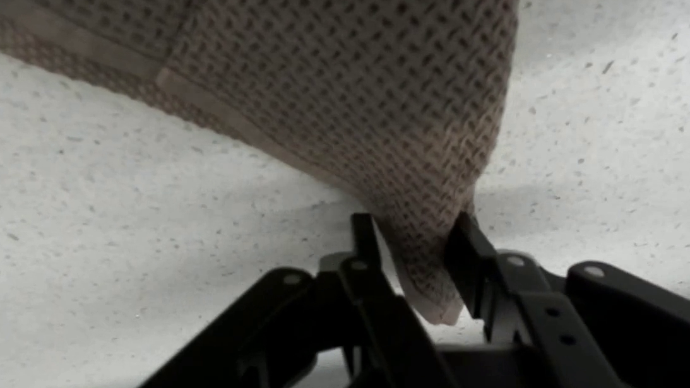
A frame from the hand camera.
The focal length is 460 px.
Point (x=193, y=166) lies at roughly 6.4 in from the camera.
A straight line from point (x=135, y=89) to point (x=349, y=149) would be 2.6 in long.
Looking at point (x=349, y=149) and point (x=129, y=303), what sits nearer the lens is point (x=349, y=149).
